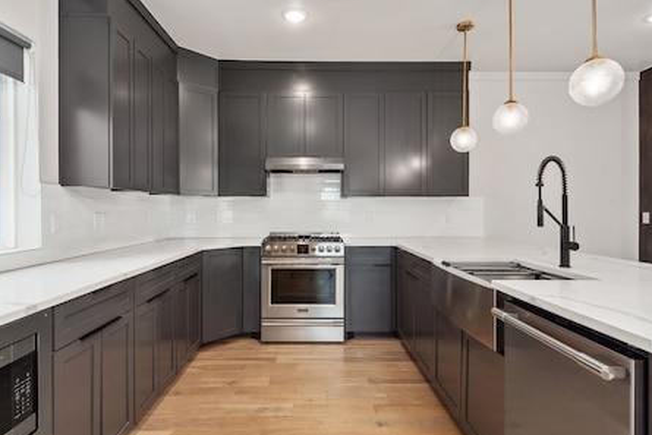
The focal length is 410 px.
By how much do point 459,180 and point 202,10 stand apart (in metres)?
2.75

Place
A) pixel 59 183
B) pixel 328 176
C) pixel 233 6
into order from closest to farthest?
1. pixel 59 183
2. pixel 233 6
3. pixel 328 176

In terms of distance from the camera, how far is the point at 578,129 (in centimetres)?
441

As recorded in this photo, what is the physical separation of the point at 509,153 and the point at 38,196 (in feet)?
13.7

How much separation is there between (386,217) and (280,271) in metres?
1.33

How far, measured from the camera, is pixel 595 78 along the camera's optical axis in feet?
5.54

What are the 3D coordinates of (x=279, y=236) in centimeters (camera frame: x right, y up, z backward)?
(-44, -18, -381)

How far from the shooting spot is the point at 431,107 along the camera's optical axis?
406 centimetres

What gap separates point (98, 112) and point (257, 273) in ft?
6.26

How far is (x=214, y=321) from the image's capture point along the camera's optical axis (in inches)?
139

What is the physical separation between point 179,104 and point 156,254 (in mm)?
1556

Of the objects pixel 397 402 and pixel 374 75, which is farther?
pixel 374 75

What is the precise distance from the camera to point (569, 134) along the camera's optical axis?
4.41 metres

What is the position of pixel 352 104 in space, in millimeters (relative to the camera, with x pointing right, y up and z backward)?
(255, 1110, -4027)

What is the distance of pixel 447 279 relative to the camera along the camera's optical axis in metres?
2.33

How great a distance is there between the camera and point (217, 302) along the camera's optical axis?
3565mm

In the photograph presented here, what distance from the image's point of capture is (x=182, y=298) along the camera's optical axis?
296 centimetres

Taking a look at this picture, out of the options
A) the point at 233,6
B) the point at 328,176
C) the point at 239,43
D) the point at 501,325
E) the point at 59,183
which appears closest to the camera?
the point at 501,325

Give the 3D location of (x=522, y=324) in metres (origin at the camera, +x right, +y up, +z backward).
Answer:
(0.69, -0.37, -1.45)

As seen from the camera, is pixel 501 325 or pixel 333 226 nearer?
pixel 501 325

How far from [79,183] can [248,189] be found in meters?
1.78

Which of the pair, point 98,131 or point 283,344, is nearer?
point 98,131

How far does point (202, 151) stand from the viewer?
384 centimetres
